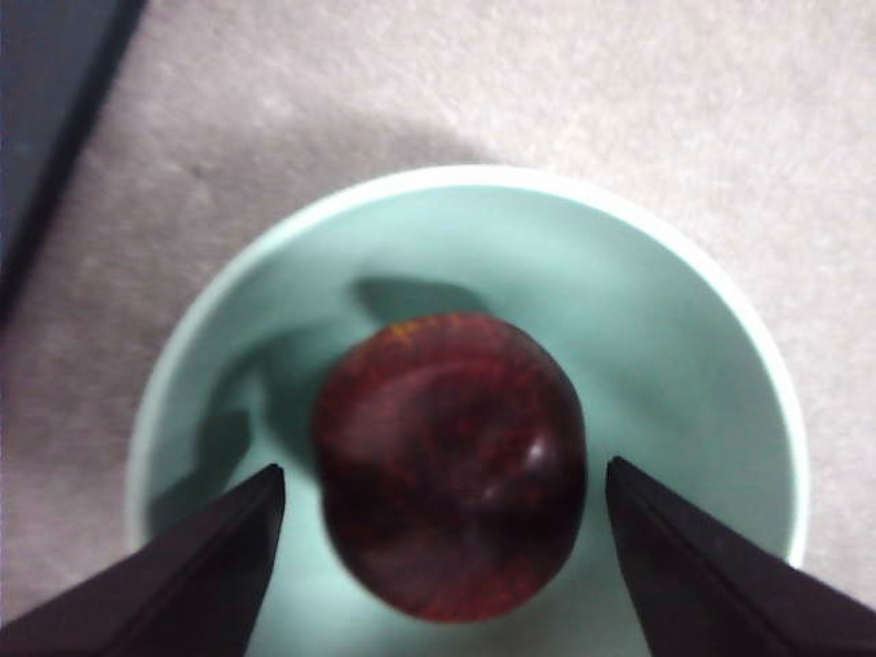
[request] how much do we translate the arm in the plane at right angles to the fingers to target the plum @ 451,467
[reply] 1 millimeter left, 12 millimeters up
